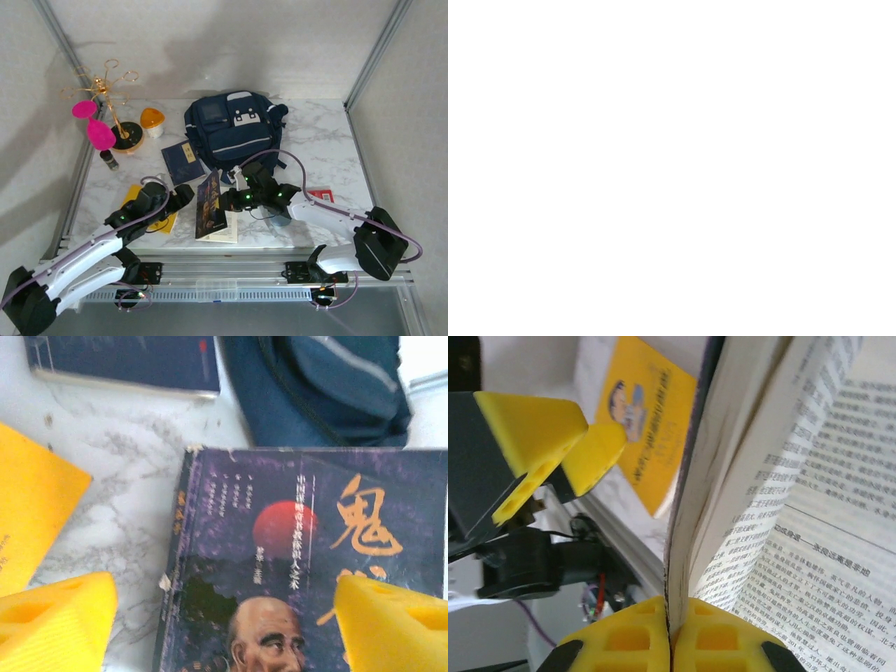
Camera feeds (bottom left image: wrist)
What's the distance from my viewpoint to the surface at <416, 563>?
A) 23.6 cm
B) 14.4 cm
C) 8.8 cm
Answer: B) 14.4 cm
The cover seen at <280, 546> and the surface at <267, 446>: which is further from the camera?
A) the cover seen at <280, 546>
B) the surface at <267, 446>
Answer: B) the surface at <267, 446>
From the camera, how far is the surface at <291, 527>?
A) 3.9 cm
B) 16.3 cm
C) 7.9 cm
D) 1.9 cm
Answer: B) 16.3 cm
